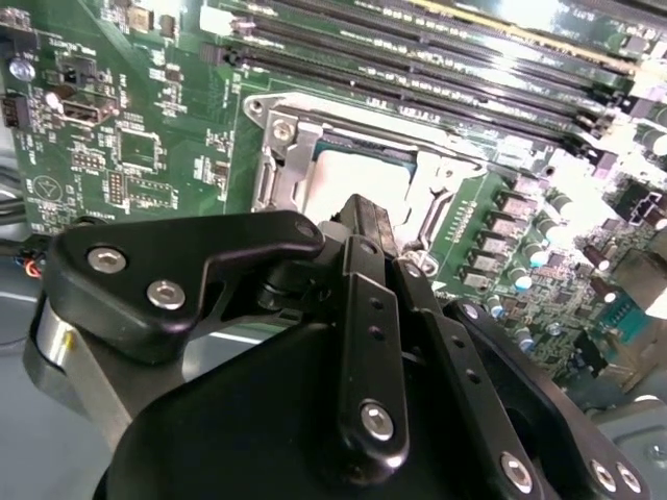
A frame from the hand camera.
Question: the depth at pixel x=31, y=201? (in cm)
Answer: 18.8 cm

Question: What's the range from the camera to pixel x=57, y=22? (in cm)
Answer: 14.8 cm

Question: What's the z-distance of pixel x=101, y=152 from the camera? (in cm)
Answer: 17.5 cm

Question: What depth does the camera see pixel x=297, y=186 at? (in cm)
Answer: 17.5 cm

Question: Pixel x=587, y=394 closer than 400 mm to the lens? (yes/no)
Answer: yes

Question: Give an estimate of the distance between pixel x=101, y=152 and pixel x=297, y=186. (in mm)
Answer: 85 mm

